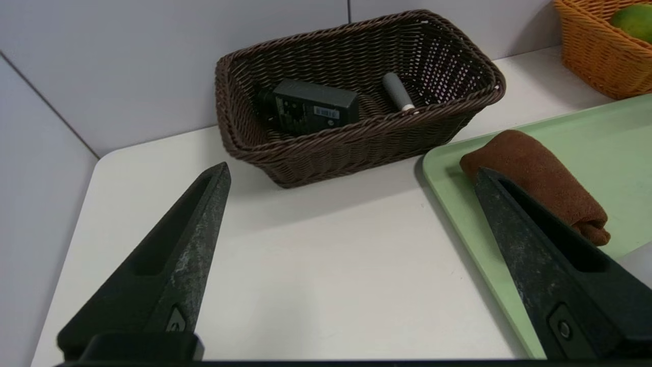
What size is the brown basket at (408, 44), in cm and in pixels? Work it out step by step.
Actual size ~ 29.3 cm
Edge pixels: (220, 128), (492, 64)
Size in the image = sqrt((492 - 220)**2 + (128 - 64)**2) = 279 px
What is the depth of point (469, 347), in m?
0.27
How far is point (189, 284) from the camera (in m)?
0.08
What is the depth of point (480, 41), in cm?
49.7
